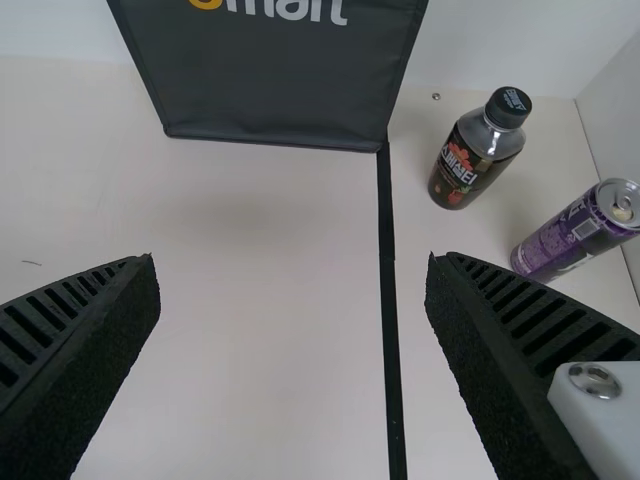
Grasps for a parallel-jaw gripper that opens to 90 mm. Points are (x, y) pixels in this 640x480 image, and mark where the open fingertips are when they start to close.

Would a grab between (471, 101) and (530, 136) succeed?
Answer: Yes

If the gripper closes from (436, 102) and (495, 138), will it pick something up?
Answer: No

